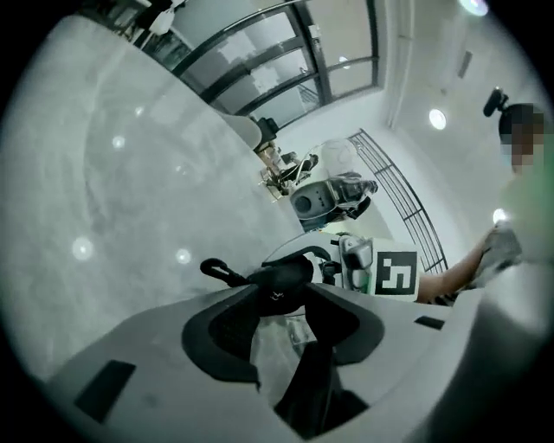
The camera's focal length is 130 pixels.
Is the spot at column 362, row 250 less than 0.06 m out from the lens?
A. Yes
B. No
B
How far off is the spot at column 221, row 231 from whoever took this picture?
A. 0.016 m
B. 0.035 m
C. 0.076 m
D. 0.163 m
D
